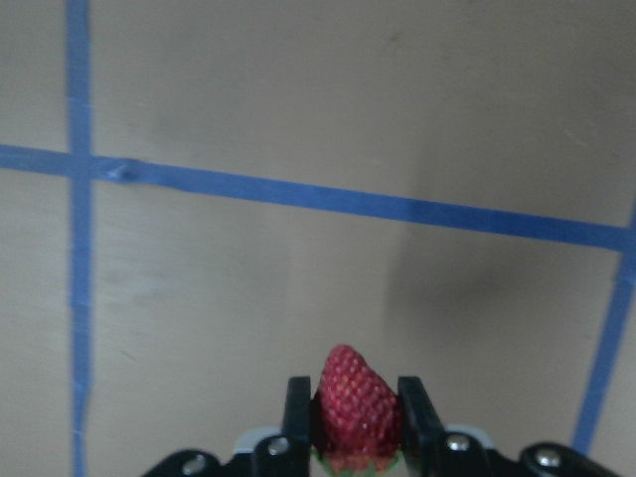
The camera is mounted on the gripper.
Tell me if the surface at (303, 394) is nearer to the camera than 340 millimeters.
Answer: Yes.
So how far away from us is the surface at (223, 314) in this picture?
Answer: The camera is 20.7 centimeters from the surface at (223, 314).
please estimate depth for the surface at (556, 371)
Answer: Maybe 21.0 centimeters.
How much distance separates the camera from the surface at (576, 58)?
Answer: Its depth is about 17.9 centimeters.
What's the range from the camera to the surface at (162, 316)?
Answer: 20.7 centimeters from the camera.
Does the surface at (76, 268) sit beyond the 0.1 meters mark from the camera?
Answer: Yes.
